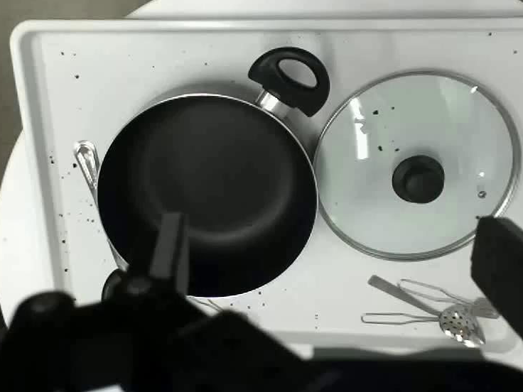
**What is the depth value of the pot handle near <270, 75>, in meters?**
I'd say 0.530 m.

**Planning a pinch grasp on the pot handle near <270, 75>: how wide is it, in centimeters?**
I'd estimate 5.7 cm.

